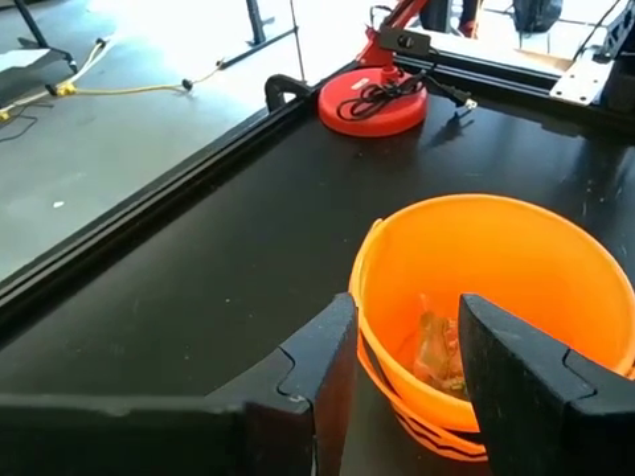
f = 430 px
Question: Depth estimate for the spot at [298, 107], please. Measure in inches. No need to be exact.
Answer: Roughly 23in

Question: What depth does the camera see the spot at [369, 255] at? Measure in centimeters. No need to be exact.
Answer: Roughly 24cm

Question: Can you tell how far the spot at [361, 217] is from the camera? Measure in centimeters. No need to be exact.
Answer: Roughly 44cm

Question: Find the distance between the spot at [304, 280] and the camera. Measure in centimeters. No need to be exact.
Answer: Roughly 39cm

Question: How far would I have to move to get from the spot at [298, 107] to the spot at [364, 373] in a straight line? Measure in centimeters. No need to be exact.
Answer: Roughly 39cm

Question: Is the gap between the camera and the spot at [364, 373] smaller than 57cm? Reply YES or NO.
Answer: YES

